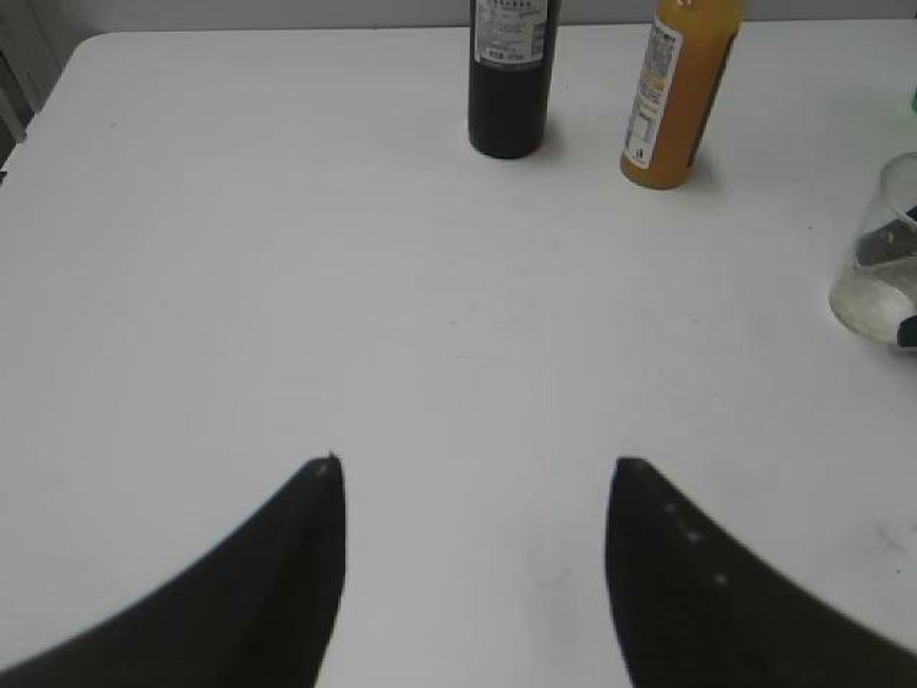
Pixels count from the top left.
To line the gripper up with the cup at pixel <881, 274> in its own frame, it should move 8.8 in right and 1.4 in down.
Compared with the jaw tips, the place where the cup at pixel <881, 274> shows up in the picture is higher.
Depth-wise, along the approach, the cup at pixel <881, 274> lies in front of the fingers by 10.6 in.
